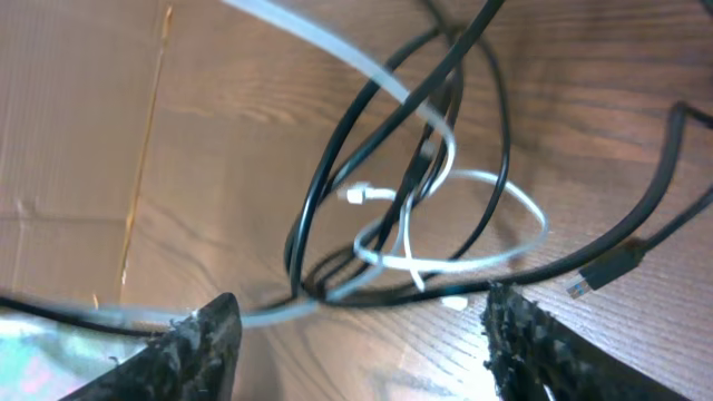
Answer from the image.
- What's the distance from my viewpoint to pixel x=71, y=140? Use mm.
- Roughly 696 mm.
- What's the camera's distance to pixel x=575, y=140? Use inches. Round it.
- Close to 9 in.
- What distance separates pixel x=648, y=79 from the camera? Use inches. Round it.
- Estimated at 8 in.
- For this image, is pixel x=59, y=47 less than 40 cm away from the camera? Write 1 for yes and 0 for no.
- 0
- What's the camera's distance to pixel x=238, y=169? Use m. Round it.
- 0.51 m, roughly.
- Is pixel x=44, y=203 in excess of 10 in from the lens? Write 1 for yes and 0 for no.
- 1
